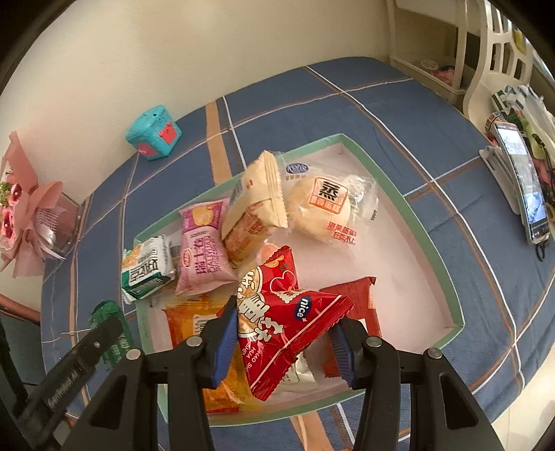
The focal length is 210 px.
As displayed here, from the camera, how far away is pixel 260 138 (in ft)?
0.899

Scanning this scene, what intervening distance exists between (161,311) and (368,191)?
9.86 inches

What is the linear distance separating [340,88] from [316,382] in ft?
1.378

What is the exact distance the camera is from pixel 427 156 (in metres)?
0.204

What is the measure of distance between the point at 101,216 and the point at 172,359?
449 millimetres

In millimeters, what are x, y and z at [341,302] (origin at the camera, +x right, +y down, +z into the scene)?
(28, 27, 93)

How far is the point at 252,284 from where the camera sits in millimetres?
121

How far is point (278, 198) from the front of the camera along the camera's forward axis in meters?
0.139

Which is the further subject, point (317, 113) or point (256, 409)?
point (317, 113)

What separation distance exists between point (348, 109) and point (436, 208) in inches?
7.68

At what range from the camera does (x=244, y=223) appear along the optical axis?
152 millimetres

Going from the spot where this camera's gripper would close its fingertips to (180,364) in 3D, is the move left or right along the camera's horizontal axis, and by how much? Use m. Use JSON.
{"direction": "left", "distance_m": 0.037}

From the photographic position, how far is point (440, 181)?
18.8 cm

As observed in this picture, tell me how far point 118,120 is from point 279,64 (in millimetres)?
383

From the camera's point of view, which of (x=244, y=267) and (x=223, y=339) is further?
(x=244, y=267)

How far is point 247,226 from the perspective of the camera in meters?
0.150

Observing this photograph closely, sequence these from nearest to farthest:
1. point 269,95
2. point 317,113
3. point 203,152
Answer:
point 317,113 → point 203,152 → point 269,95

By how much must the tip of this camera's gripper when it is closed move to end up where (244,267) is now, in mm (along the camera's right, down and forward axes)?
(-32, -17, 48)

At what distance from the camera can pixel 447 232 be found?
0.167 metres

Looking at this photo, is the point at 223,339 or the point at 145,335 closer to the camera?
the point at 223,339

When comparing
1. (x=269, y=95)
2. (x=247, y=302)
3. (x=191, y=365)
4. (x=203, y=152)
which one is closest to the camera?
(x=191, y=365)

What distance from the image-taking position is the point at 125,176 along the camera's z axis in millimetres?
361

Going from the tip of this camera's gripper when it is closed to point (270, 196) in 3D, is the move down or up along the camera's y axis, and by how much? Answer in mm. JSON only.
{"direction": "up", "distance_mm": 68}

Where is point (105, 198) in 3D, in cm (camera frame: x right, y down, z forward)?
(-40.5, -10.4, 35.8)

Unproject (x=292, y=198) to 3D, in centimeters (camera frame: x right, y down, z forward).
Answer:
(0.9, -3.7, 16.8)

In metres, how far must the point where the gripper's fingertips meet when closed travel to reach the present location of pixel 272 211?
0.058

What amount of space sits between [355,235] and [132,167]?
1.539ft
